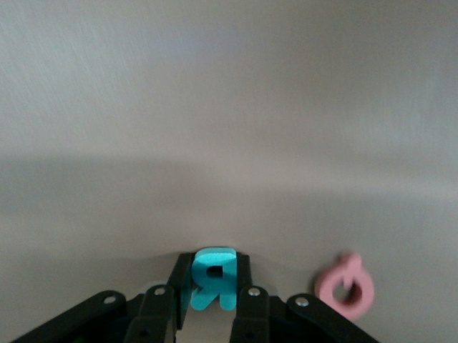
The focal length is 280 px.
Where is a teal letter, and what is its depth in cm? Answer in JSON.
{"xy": [212, 279], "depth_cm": 14.7}
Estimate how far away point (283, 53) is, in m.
0.146
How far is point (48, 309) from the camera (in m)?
0.156
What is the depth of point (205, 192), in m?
0.153
